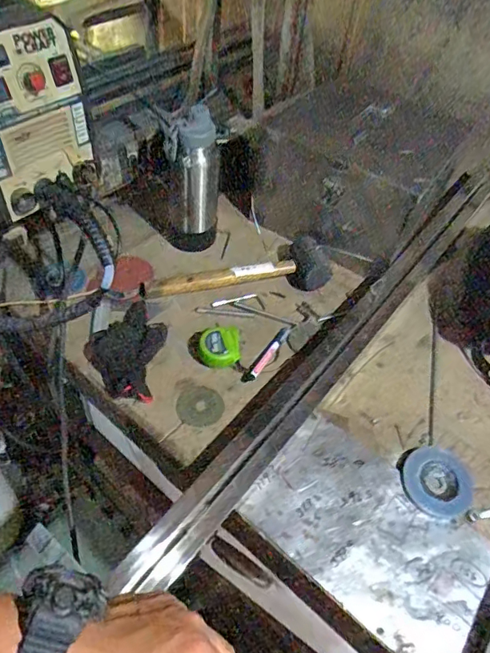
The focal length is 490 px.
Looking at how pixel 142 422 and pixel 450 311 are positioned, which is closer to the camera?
pixel 142 422

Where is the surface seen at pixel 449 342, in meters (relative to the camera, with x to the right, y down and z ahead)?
(0.353, 0.028, 0.836)

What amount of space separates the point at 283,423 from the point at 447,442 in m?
0.250

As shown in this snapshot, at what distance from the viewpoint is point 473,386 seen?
0.791m

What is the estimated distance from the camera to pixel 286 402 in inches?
27.46

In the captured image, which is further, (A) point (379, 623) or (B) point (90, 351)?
(B) point (90, 351)

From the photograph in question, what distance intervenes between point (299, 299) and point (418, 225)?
1.005 ft

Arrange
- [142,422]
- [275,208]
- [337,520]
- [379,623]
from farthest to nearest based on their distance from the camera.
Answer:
[275,208] → [142,422] → [337,520] → [379,623]

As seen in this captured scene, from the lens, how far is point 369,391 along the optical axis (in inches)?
29.96

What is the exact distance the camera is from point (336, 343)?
0.777m

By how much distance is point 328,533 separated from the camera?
622 mm

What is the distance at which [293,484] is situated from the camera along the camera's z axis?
0.659 meters

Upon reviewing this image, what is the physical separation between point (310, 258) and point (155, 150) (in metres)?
0.338

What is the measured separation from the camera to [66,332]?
78.7 cm

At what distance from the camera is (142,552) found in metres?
0.569

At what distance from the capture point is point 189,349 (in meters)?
0.780

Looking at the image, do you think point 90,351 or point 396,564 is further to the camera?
point 90,351

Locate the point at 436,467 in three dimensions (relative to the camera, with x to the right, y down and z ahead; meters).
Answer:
(0.270, 0.199, 0.682)

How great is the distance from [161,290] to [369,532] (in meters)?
0.495

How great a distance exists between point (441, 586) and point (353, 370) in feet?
1.034

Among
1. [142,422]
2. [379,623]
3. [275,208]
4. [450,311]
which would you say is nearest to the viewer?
[379,623]

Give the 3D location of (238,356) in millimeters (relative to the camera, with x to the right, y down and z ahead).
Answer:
(-10, 48, 772)

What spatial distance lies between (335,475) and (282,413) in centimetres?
11.2
